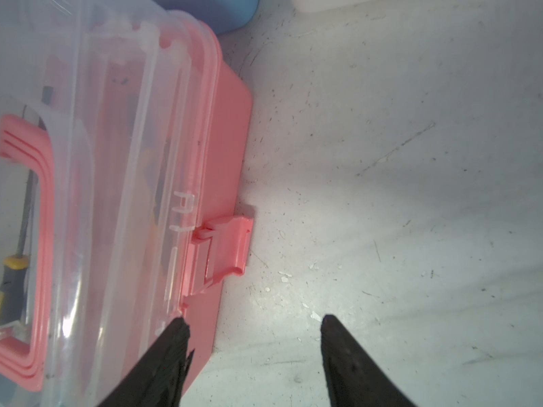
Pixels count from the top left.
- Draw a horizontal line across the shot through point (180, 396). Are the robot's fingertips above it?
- Yes.
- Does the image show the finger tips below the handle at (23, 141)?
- Yes.
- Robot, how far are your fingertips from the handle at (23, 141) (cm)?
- I'd put it at 14 cm.
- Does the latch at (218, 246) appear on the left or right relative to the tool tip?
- Left.
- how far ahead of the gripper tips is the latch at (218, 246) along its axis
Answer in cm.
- Approx. 7 cm.
